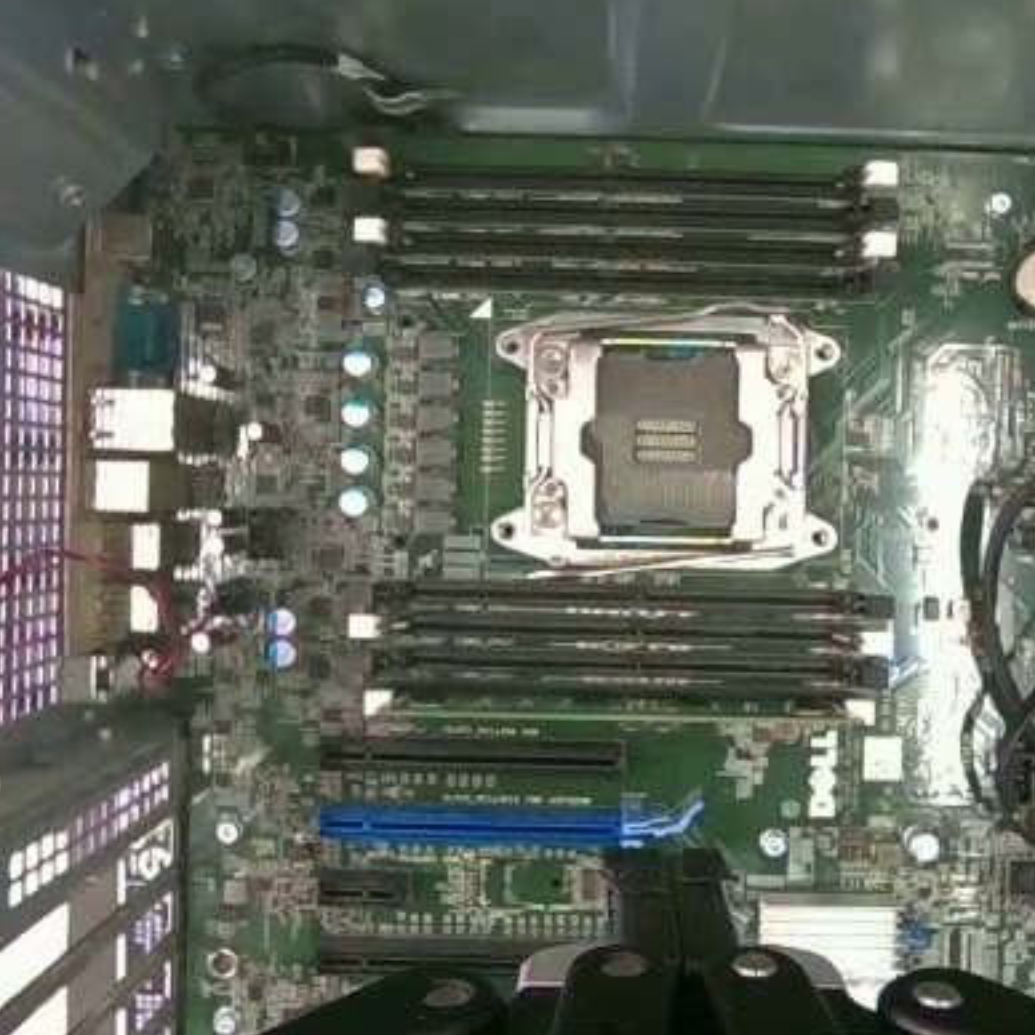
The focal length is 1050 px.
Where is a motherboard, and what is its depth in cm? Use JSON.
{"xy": [580, 540], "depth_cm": 31.7}
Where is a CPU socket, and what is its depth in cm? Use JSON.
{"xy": [662, 417], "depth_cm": 31.8}
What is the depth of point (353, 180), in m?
0.319
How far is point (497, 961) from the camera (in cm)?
31.9
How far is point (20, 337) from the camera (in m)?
0.262
